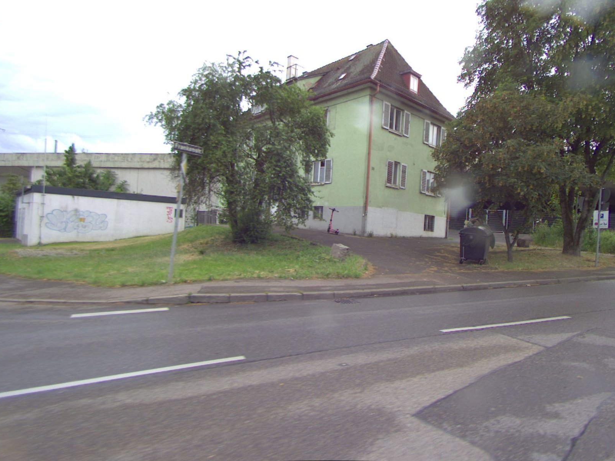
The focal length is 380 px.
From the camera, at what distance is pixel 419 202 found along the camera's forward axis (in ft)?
73.9

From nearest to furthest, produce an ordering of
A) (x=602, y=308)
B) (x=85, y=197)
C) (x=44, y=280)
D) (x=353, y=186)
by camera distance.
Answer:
1. (x=602, y=308)
2. (x=44, y=280)
3. (x=353, y=186)
4. (x=85, y=197)

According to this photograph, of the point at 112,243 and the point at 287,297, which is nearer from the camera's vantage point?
the point at 287,297

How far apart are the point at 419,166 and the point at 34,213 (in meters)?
23.4

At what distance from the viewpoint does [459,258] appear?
14525mm

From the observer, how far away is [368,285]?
9.34 meters

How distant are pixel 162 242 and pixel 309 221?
8.02 m

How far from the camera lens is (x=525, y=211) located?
15.2m

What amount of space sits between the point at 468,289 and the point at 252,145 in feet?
28.3

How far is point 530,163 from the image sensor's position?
39.0 ft

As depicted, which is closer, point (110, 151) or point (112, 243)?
point (112, 243)

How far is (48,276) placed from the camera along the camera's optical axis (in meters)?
9.75

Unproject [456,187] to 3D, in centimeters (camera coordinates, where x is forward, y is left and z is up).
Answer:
(1631, -658, 182)

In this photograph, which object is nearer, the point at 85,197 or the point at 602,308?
the point at 602,308

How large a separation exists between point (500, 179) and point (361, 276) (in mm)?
5913

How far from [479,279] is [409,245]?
20.1 ft

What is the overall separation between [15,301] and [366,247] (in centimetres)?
1122

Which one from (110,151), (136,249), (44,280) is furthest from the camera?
(110,151)

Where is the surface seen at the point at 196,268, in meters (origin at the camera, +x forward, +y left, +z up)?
(10.62, 3.02, -1.00)

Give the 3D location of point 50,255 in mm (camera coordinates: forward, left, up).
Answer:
(14812, 9572, -899)

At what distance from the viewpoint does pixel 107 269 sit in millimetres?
10683

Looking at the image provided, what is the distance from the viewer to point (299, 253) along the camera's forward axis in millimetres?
12961

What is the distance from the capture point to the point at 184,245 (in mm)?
16643
